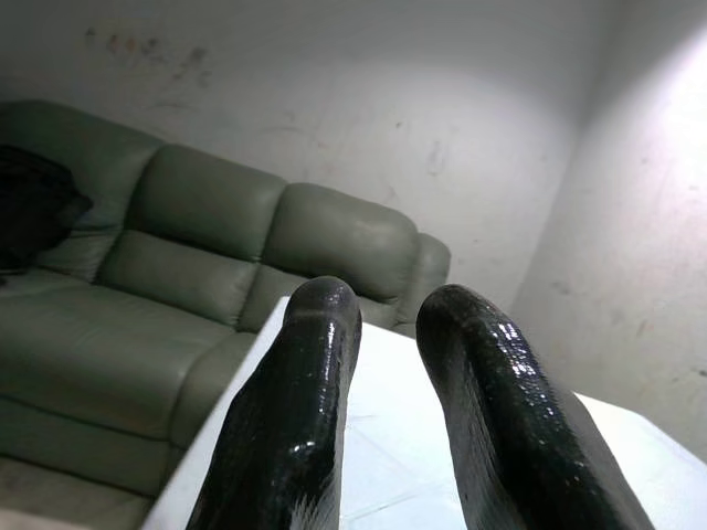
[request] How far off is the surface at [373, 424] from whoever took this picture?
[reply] 49.3 centimetres
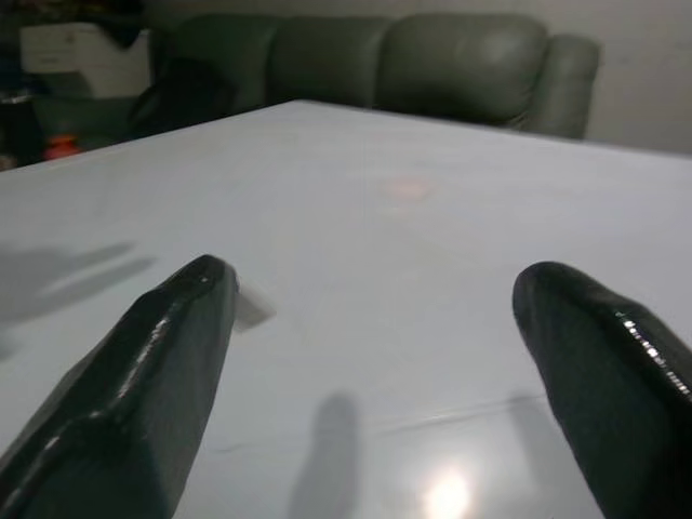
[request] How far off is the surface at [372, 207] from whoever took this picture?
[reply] 40.9 centimetres
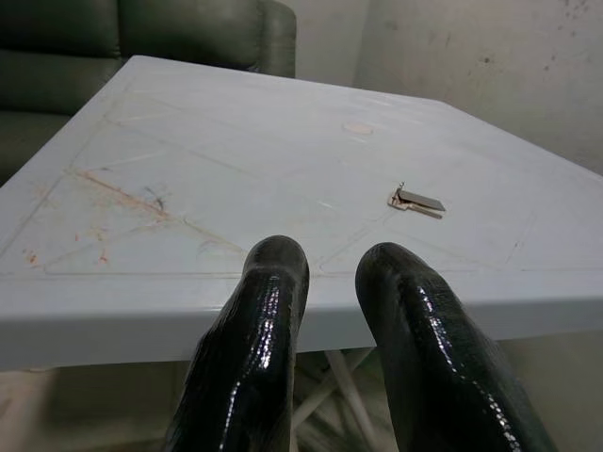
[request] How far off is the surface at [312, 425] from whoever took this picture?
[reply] 92.0 centimetres
